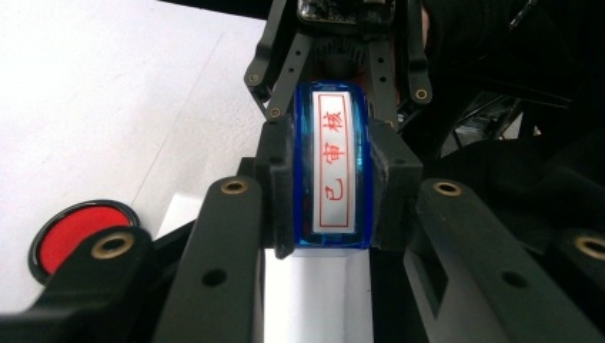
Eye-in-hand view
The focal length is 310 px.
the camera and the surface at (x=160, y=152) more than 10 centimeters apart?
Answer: yes
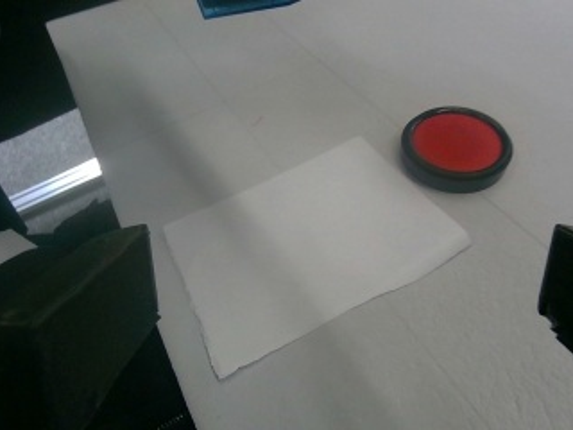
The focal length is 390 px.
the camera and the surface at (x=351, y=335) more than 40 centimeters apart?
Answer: no
